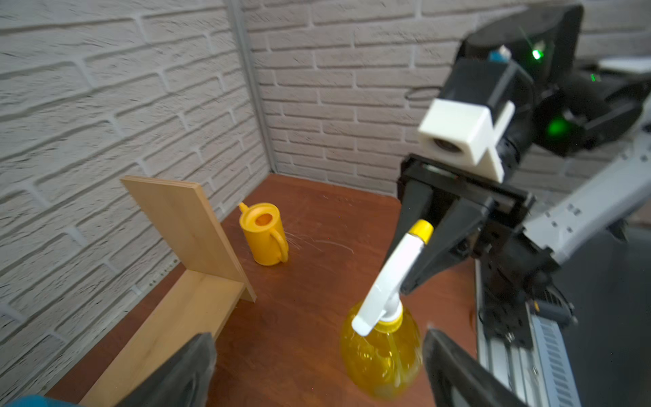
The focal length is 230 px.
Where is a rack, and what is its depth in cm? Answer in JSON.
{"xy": [169, 317], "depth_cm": 42.4}
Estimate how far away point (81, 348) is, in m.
0.49
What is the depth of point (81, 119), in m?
0.42
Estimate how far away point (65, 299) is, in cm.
45.2
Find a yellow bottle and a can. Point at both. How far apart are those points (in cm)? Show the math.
Yellow bottle: at (380, 355), depth ≈ 18.5 cm
Can: at (263, 236), depth ≈ 52.1 cm
Gap in the image plane ≈ 18.6 cm
Depth gap = 52.1 − 18.5 = 33.6 cm
Straight-line distance = √(gap in the image plane² + depth gap²) = √(18.6² + 33.6²) = 38.4 cm
